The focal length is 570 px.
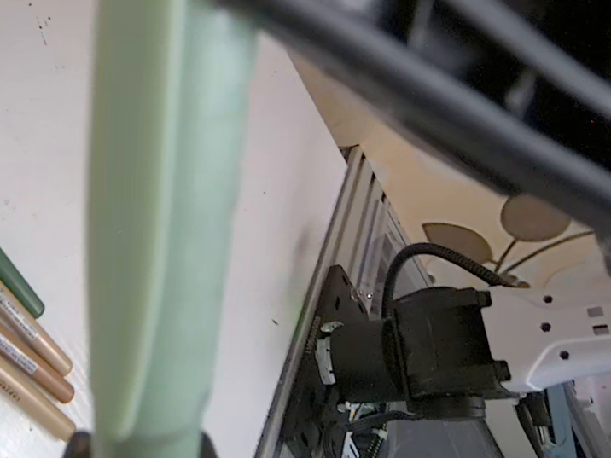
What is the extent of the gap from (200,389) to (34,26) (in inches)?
13.78

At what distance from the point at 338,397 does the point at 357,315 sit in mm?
107

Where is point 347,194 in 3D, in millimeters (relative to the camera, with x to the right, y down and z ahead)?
(43, -41, 721)

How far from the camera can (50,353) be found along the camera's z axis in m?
0.296

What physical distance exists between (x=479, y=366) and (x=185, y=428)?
434mm

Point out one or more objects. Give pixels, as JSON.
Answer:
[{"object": "pale mint pen cap", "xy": [164, 53]}]

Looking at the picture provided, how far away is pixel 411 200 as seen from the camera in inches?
32.90

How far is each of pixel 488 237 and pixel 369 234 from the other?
179mm

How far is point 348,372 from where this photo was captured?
1.750 feet

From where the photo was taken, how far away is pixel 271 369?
49.8cm

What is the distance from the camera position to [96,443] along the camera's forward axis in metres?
0.063

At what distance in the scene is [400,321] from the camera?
508mm

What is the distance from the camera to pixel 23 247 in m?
0.301

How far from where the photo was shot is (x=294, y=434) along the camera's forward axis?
490mm

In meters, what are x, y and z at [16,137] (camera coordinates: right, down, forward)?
(-0.170, -0.049, 0.308)
